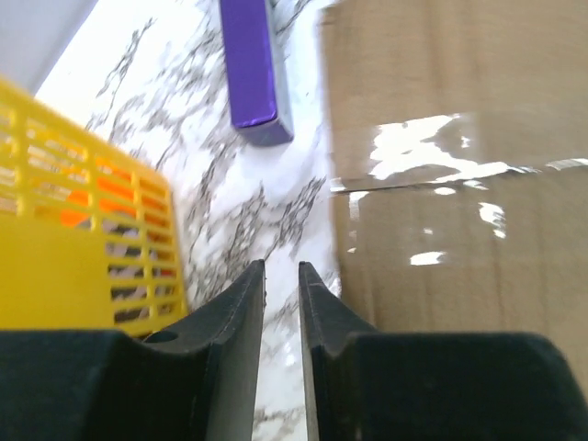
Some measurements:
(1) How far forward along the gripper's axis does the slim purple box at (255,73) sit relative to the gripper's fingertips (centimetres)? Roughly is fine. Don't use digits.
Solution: nineteen centimetres
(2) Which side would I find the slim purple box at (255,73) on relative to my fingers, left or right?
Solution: left
